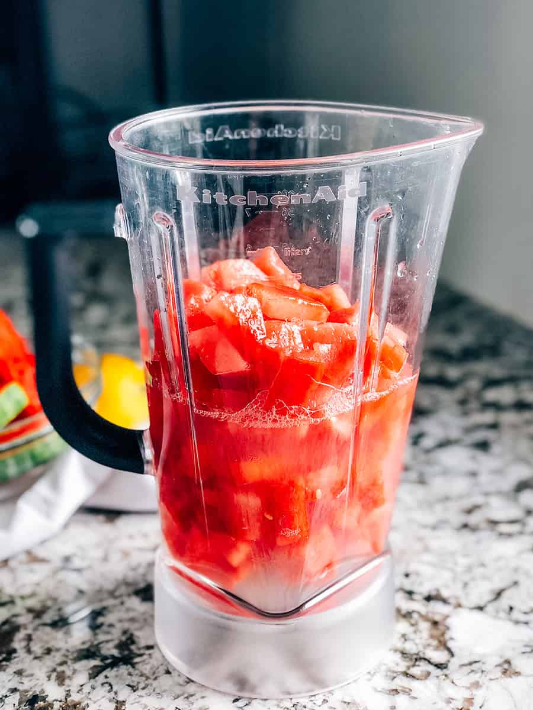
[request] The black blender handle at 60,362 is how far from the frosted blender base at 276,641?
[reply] 161 mm
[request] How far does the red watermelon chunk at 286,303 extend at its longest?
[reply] 36 mm
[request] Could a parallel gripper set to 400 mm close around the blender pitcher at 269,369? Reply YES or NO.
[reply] YES
